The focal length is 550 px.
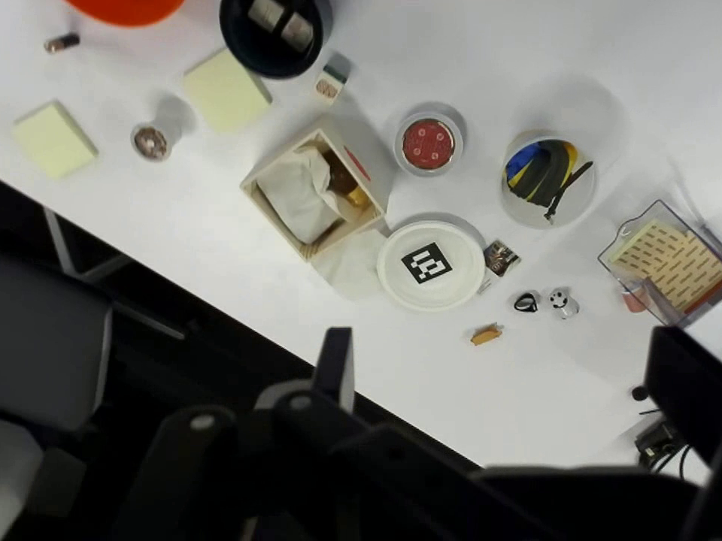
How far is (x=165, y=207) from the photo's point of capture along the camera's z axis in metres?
0.79

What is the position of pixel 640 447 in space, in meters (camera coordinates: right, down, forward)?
(0.478, 0.304, 0.912)

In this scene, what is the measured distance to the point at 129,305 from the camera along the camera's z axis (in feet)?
6.01

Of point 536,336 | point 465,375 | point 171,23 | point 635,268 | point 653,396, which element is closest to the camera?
point 653,396

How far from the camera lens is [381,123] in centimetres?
69.0

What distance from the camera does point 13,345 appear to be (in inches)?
50.46

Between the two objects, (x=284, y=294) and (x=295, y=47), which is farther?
(x=284, y=294)

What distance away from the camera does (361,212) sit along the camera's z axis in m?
0.74

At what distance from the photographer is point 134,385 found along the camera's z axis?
82.29 inches

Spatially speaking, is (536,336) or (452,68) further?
(536,336)

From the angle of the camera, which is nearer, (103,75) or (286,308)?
(103,75)

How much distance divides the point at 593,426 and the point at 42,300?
3.761 feet

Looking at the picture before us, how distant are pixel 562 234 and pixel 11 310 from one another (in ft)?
3.78

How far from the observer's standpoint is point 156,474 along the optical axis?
0.313 feet

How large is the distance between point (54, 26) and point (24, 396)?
97.9 cm

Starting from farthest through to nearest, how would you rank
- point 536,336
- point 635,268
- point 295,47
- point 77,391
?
1. point 77,391
2. point 536,336
3. point 635,268
4. point 295,47

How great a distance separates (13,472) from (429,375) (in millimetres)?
902

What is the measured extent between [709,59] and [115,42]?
2.266 feet

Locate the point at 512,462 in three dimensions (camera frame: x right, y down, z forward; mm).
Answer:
(281, 357, 1004)

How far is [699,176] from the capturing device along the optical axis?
26.58 inches

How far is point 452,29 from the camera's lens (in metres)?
0.63

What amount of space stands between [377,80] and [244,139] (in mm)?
189

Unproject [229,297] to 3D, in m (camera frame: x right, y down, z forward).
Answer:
(-0.201, 0.043, 0.867)
